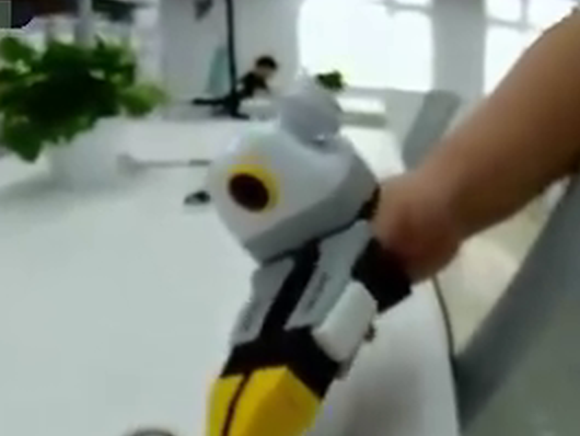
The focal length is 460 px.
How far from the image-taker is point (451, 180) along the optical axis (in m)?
0.288

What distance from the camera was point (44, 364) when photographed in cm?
28.4

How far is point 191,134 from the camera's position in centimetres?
143.7

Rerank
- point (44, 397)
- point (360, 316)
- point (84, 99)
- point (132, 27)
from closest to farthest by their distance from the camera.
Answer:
point (360, 316) < point (44, 397) < point (84, 99) < point (132, 27)

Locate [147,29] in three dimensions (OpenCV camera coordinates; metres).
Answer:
(-1.329, -1.984, 4.354)

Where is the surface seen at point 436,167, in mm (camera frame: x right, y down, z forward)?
(96, -35, 295)

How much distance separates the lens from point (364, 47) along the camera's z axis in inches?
191.40

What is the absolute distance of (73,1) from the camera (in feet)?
10.265

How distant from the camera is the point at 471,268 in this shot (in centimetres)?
237.2

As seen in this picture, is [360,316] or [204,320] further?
[204,320]

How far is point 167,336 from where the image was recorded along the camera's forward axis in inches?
13.27

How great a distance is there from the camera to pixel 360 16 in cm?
481.6

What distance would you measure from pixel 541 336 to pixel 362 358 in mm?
133

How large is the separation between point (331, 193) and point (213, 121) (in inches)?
69.99

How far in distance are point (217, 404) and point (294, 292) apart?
7.2 cm

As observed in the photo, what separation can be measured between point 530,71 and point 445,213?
120 millimetres

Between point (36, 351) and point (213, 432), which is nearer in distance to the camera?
point (213, 432)

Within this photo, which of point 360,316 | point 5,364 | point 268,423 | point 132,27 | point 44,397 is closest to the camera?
point 268,423

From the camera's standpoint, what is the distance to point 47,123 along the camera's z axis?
725mm

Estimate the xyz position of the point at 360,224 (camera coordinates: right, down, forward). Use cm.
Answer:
(3.4, 0.2, 22.7)

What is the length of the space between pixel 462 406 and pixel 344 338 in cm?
19.1

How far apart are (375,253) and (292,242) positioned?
5.3cm

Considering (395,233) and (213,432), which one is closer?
(213,432)
